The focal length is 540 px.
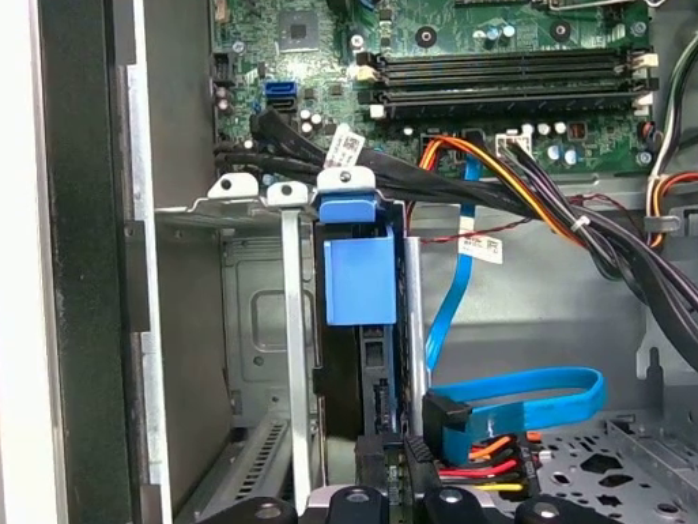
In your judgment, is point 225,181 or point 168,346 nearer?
point 225,181

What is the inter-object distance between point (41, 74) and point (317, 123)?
0.161 metres

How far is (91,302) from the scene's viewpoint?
0.150 m

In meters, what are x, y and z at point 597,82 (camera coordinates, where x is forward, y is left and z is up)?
(0.288, -0.136, 0.098)

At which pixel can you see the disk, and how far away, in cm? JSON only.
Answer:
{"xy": [361, 370], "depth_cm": 17.0}

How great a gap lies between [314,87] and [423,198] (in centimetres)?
10.2

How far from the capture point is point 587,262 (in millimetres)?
317

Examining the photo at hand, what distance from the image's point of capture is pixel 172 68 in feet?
0.762

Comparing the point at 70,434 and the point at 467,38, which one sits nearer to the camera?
the point at 70,434

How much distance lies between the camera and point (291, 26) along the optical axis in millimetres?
301

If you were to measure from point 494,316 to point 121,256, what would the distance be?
22.8 cm

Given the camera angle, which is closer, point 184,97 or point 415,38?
point 184,97

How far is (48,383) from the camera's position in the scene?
1.096 feet

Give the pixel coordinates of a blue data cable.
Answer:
[558, 407]

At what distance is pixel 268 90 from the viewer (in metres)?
0.298

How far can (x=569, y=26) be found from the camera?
0.294m

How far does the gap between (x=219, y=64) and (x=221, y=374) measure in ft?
0.563

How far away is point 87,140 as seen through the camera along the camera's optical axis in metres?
0.149

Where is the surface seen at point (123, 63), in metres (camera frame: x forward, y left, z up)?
(0.153, 0.064, 0.056)
